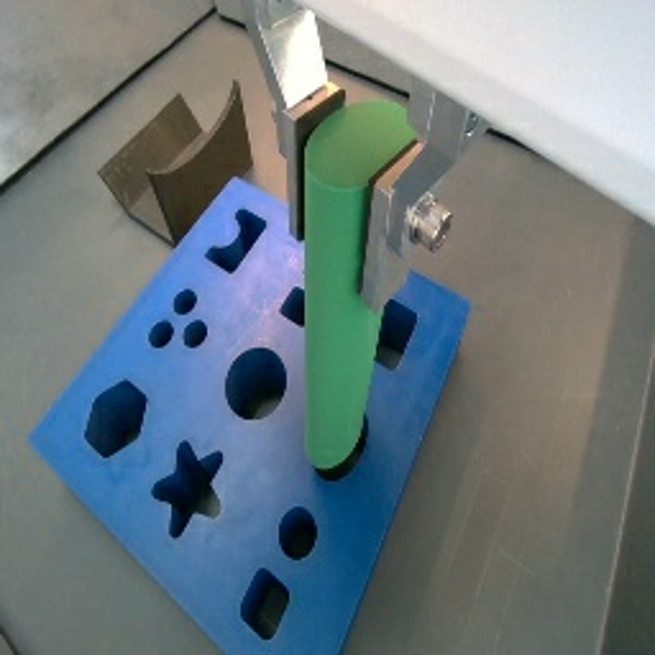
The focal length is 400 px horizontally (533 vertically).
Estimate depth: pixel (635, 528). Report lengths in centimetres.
26.6 centimetres.

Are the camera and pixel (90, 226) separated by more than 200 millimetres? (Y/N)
Y

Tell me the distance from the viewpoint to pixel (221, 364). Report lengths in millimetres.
Pixel (221, 364) sits about 287 millimetres away.

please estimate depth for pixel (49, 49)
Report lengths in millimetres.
It's about 479 millimetres away.

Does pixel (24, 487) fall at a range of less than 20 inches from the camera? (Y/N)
Y

